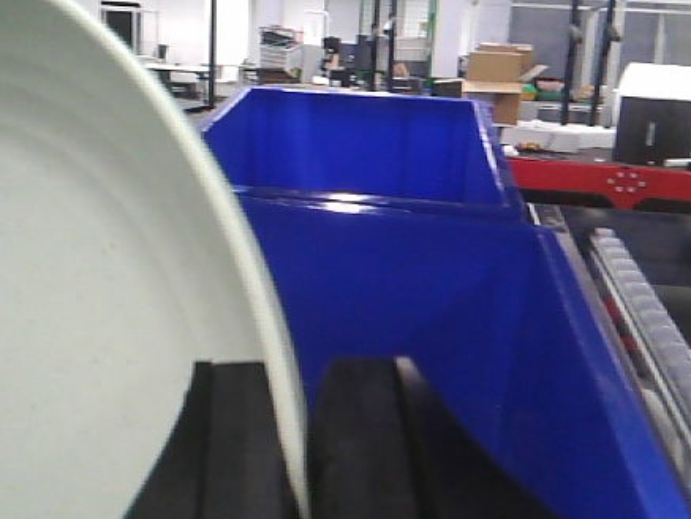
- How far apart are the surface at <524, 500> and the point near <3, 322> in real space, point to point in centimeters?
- Roughly 12.8 centimeters.
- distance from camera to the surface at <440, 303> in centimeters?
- Roughly 68.6 centimeters.
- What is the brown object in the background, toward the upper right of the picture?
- It is an open cardboard box.
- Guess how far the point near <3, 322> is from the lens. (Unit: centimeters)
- Roughly 17.1 centimeters.
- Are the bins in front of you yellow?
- No, the bins in front of me are blue, not yellow.
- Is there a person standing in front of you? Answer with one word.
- No
